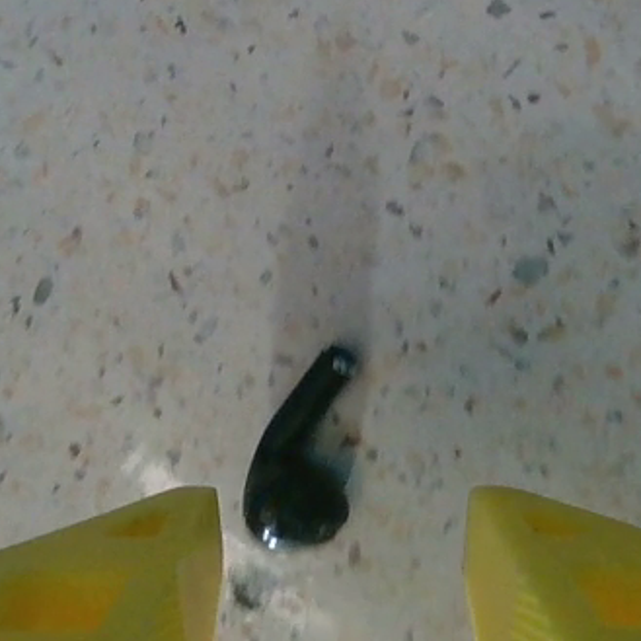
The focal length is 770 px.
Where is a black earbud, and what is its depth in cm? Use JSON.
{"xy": [295, 505], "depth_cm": 11.9}
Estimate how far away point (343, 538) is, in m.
0.124
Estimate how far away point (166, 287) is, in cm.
13.1
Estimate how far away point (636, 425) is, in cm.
11.0
